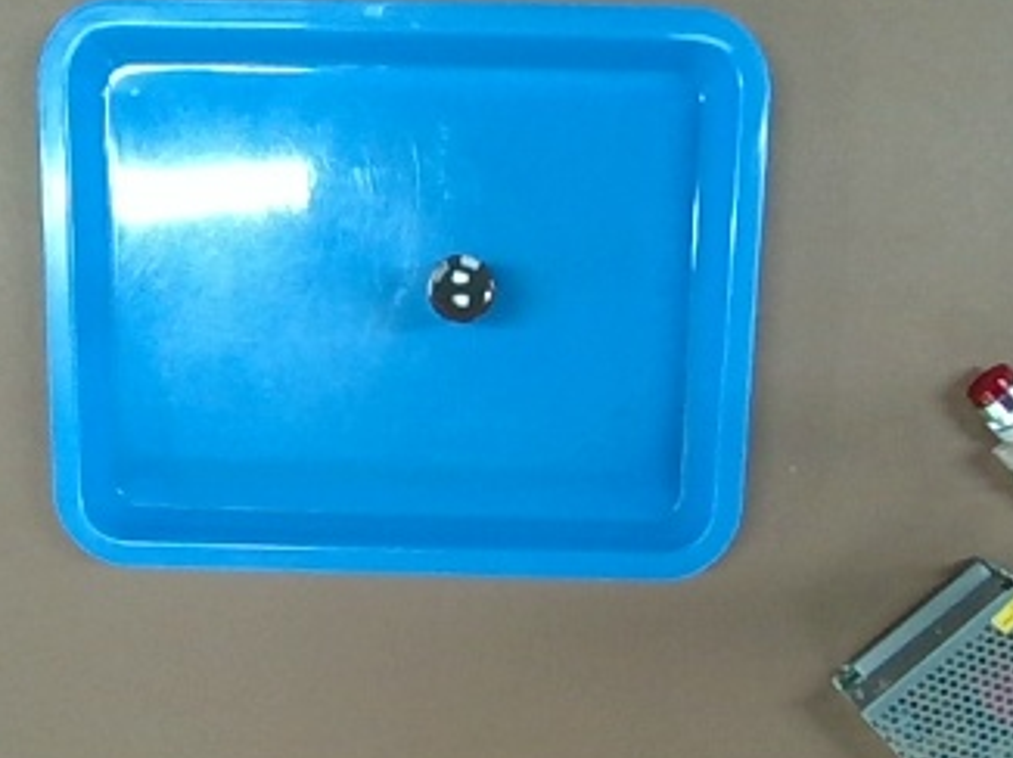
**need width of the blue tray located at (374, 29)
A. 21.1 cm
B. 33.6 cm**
B. 33.6 cm

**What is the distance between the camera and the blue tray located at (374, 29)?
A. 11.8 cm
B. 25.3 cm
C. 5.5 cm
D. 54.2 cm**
D. 54.2 cm

